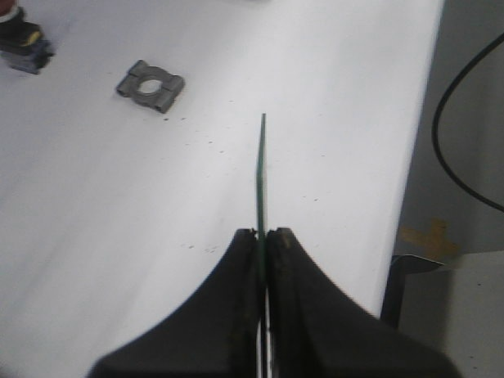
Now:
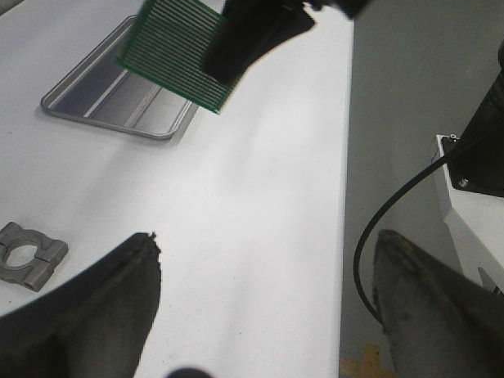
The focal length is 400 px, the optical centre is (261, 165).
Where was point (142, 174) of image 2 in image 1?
[242, 26]
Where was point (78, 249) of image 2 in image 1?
[192, 85]
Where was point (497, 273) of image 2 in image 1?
out of view
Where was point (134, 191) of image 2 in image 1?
[235, 40]
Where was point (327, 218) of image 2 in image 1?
[415, 71]
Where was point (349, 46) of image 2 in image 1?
out of view
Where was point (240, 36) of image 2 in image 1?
out of view
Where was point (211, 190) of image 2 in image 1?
[304, 42]
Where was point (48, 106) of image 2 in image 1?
out of view
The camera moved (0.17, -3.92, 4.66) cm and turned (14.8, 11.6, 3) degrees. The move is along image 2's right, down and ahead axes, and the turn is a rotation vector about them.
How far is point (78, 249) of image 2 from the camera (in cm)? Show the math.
Match in image 1: (192, 85)
Lens distortion: small
Corrected for the turn = (192, 85) rotated by (-14.8, -11.6, -3) degrees = (104, 194)
Disparity in y = 194 - 249 = -55 px
Pixels from centre = 194 - 165 = 29 px
Depth = (focal length * move down - pixels from centre * move ahead) / disparity = (400 * (-3.92) - 29 * 4.66) / (-55) = (-1568 - 135.14) / (-55) = -1703.14 / (-55) = 31.0 cm
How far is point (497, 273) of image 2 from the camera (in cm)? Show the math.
Match in image 1: out of view, so can't triangulate
Estimated depth: about 38.1 cm
